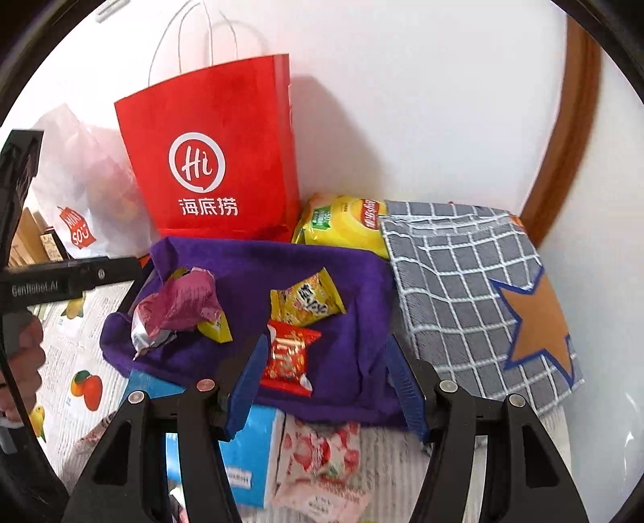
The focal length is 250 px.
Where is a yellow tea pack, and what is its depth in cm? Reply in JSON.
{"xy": [307, 300], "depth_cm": 25.1}
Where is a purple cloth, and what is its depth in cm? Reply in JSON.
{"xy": [250, 262], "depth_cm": 33.5}
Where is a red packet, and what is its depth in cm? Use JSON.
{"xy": [288, 354], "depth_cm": 22.7}
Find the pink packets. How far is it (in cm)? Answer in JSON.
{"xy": [177, 310], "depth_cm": 21.1}
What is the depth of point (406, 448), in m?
0.187
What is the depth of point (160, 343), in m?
0.223
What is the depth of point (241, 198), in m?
0.284
